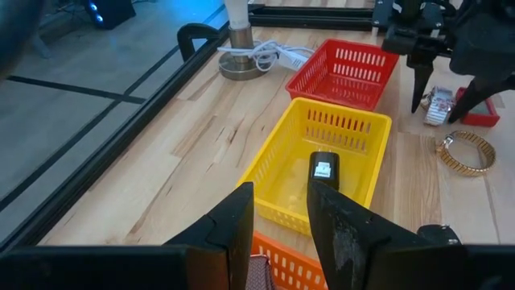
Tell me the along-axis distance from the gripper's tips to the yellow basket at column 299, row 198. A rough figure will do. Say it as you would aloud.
Fifteen centimetres.

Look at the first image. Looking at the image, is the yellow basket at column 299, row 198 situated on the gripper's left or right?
Right.

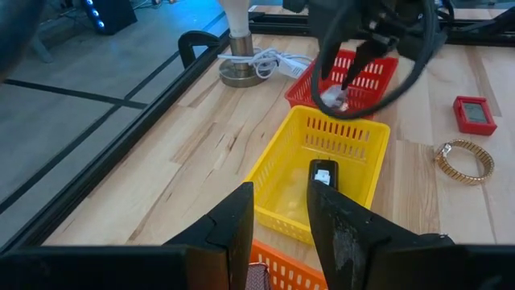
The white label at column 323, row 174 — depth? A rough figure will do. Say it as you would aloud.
Twenty-seven centimetres.

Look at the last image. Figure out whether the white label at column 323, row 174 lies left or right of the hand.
Right.

